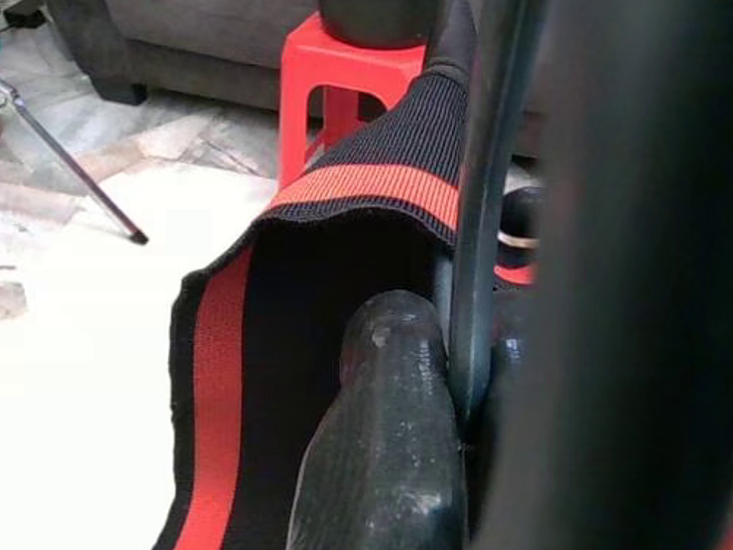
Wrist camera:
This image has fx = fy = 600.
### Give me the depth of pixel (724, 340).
Roughly 2.2 in from the viewpoint.

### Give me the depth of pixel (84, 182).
Roughly 44.6 in from the viewpoint.

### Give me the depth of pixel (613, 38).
Roughly 2.2 in from the viewpoint.

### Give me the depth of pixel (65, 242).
Roughly 47.9 in from the viewpoint.

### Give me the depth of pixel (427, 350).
Roughly 3.0 in from the viewpoint.

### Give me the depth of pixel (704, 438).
Roughly 2.3 in from the viewpoint.

